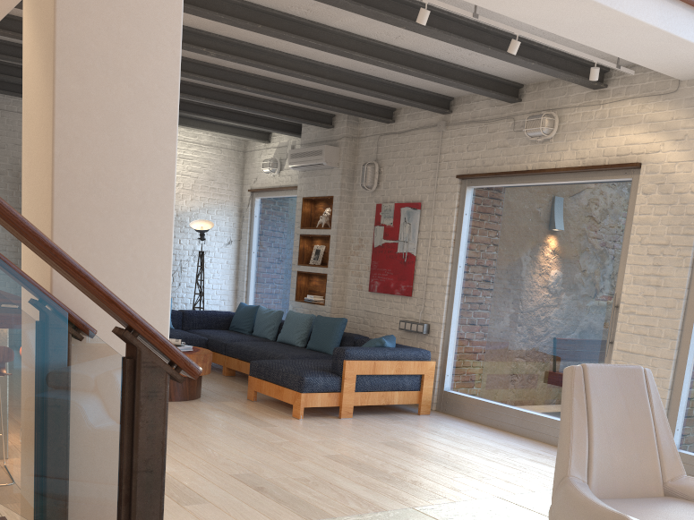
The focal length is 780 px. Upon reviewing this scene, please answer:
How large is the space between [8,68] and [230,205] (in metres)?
3.75

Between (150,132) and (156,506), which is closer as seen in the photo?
(156,506)

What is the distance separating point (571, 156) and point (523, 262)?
1.00 metres

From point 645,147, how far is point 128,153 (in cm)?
444

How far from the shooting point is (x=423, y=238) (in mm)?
8195

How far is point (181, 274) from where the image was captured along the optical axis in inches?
435

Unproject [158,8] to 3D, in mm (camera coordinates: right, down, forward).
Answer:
(-667, -866, 3000)

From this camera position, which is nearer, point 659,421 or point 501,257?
point 659,421

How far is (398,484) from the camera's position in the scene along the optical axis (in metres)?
4.85

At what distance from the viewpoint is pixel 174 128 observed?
304 cm

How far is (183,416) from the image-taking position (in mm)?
6446

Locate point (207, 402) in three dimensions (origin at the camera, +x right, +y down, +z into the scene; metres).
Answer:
(-1.31, 1.31, 7.21)

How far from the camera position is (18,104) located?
9.87 metres

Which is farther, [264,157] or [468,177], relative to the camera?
[264,157]

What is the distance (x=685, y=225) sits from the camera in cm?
580

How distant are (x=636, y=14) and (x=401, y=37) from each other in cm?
189

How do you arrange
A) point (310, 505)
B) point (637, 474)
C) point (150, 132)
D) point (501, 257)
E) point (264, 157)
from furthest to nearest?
point (264, 157), point (501, 257), point (310, 505), point (637, 474), point (150, 132)

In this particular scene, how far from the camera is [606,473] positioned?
3.47m

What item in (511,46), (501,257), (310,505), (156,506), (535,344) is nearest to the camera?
(156,506)

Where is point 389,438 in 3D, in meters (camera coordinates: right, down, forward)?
(0.35, 1.45, 6.29)

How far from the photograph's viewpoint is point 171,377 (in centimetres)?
203

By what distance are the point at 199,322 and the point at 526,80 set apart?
16.7 ft

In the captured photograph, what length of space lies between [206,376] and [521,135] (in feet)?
14.0
